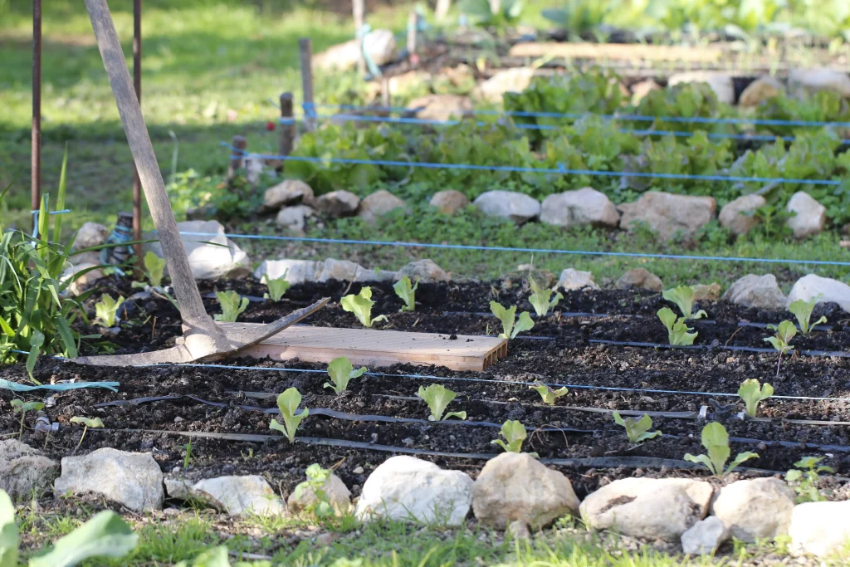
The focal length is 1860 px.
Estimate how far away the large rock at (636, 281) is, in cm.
853.9
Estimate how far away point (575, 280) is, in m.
8.531
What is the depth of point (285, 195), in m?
11.242
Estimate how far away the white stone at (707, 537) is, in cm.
471.1
